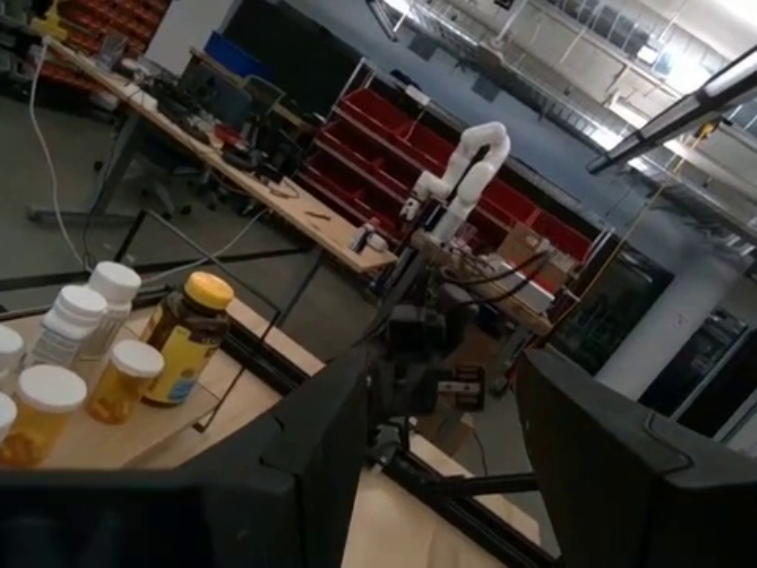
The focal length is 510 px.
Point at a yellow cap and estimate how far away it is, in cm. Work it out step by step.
Position in the image: (205, 286)
Edges: (187, 280), (231, 301)
Apparent size = √((231 − 187)² + (301 − 280)²) = 49 px
True size ≈ 4.8 cm
Distance = focal length × true size ÷ apparent size = 510 × 4.8 ÷ 49 = 50.0 cm
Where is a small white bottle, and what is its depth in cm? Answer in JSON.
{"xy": [73, 317], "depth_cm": 44.9}
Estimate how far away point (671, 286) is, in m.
4.898
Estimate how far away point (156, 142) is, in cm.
345.9
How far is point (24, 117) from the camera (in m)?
3.361
